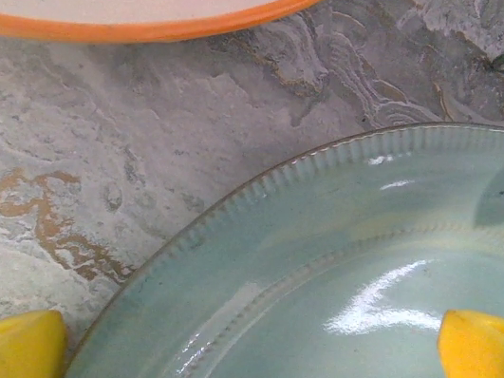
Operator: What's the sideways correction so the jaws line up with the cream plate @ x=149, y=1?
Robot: left: 2.5 cm
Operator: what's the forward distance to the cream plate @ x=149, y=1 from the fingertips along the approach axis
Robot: 2.8 cm
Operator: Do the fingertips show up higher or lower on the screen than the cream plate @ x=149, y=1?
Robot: lower
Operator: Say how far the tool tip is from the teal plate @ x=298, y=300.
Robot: 2.6 cm
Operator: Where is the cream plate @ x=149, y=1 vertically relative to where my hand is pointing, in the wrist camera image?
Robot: up: 7.4 cm
